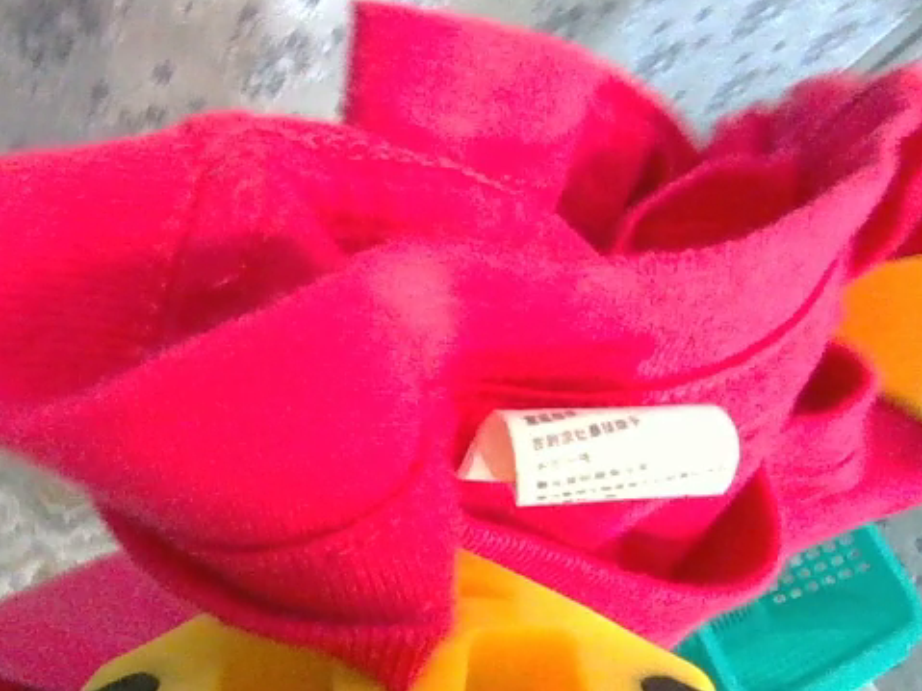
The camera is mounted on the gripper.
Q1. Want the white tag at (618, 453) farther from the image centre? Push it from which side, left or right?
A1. left

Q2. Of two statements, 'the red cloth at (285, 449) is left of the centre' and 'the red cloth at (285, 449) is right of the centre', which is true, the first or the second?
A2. the first

